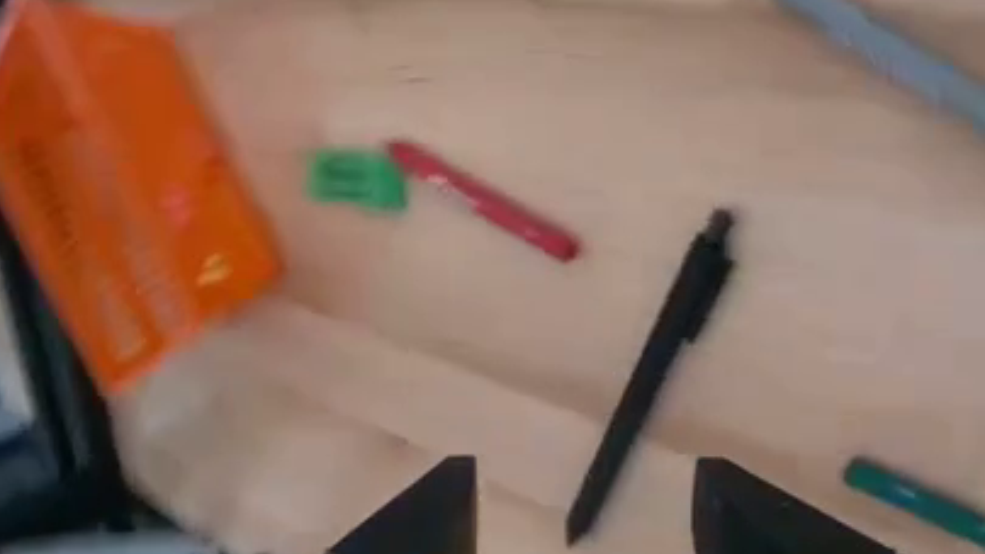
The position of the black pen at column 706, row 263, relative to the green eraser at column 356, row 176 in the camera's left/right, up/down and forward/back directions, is 117 millimetres to the right, 42 millimetres down and 77 millimetres back.
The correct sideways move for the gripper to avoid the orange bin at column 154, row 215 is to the right.
